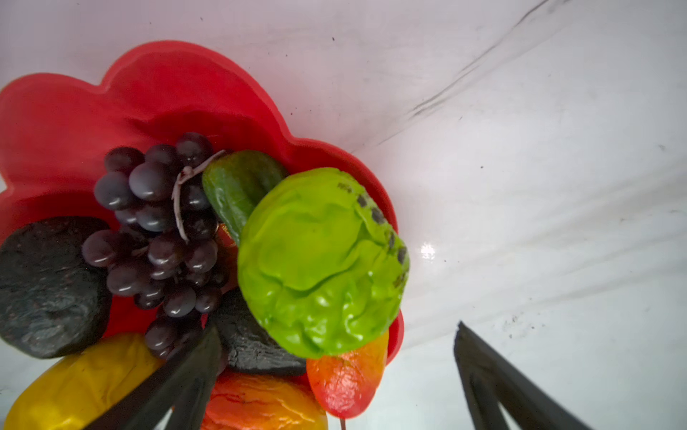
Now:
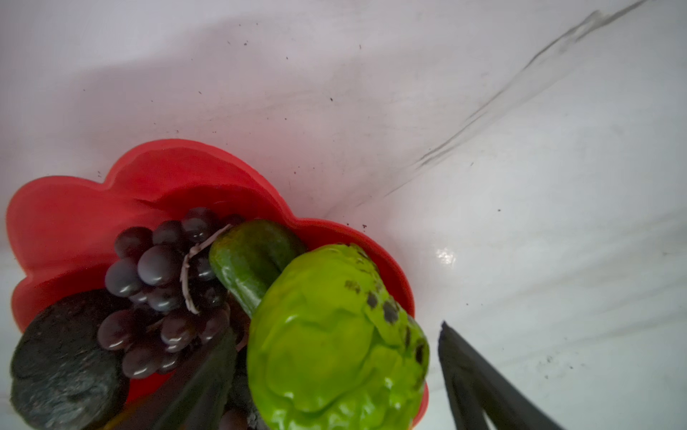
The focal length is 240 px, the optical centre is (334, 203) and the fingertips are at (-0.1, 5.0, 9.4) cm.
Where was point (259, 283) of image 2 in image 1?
[251, 206]
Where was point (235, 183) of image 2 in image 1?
[233, 111]
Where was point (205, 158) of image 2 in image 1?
[208, 70]
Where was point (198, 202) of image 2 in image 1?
[192, 128]
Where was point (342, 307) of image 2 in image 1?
[334, 202]
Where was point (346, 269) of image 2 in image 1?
[339, 177]
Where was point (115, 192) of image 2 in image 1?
[109, 103]
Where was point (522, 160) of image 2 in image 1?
[507, 118]
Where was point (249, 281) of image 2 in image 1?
[242, 202]
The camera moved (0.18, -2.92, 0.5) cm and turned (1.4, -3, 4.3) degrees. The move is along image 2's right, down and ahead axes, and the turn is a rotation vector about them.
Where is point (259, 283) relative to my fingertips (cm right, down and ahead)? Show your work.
Match in image 1: (251, 206)
Lens distortion: small
With the camera's turn undone = (251, 206) rotated by (-1.4, 3, -4.3) degrees = (265, 217)
Shift in y = 217 - 283 = -66 px
Pixels from centre = 217 - 203 = 14 px
Depth = (focal length * move down - pixels from centre * move ahead) / shift = (240 * (-2.92) - 14 * 0.5) / (-66) = (-700.8 - 7) / (-66) = -707.8 / (-66) = 10.7 cm
Right of the camera ≈ -3.4 cm
Down from the camera ≈ 3.3 cm
Offset = (right, down, depth) - fingertips = (-3.4, 3.3, 10.7) - (-0.1, 5.0, 9.4) = (-3.3, -1.7, 1.3) cm
Between the fingers? no
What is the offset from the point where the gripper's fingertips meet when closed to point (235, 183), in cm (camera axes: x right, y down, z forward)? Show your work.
Match in image 1: (233, 111)
Lens distortion: small, but non-square pixels can throw off triangulation
Depth ≈ 12.4 cm
Right of the camera = (x - centre x) * depth / focal length = (235 - 334) * 12.4 / 240 = -5.1 cm
Down from the camera = (y - centre y) * depth / focal length = (183 - 203) * 12.4 / 240 = -1.0 cm
Offset = (right, down, depth) - fingertips = (-5.1, -1.0, 12.4) - (-0.1, 5.0, 9.4) = (-5.0, -6.0, 3.0) cm
Between the fingers? no
